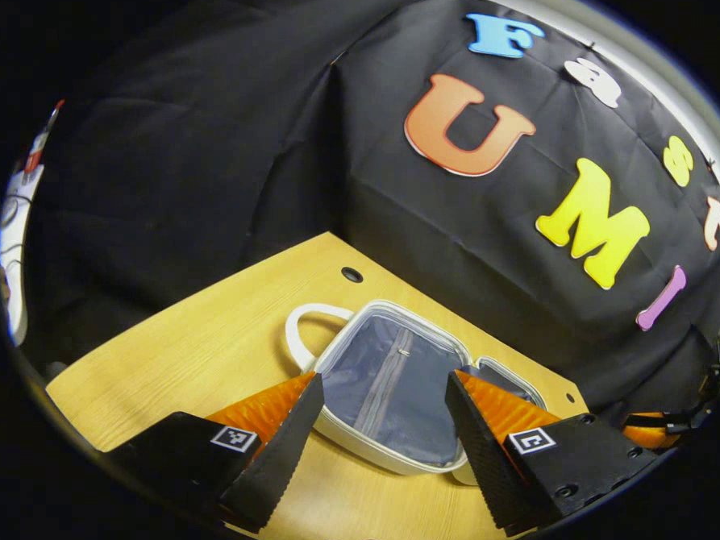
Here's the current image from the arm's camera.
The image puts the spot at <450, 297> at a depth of 0.639 metres.
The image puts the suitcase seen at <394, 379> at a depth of 0.254 metres.
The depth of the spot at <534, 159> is 0.465 metres.
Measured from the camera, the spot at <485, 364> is 0.362 metres away.
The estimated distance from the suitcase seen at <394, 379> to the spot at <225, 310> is 0.212 metres.
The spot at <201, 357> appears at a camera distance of 0.199 metres.
